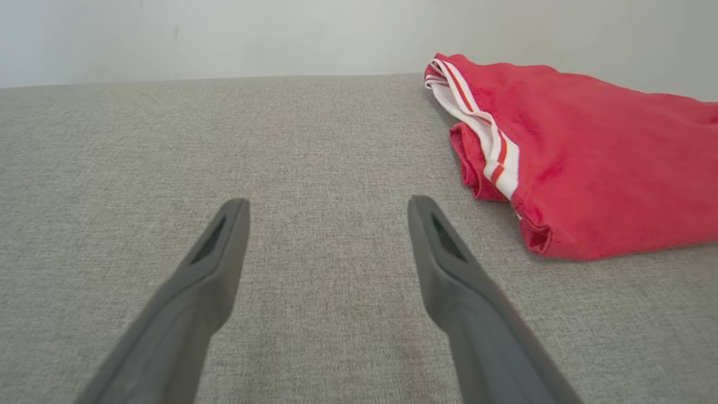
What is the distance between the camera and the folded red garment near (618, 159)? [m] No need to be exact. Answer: 0.21 metres
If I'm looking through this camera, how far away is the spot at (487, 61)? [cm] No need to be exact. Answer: 52 centimetres
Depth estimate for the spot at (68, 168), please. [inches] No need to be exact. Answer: 9 inches
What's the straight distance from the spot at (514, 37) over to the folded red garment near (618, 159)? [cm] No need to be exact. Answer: 35 centimetres
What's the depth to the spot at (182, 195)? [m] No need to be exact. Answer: 0.21 metres
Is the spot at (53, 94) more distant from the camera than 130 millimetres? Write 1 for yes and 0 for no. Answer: 1
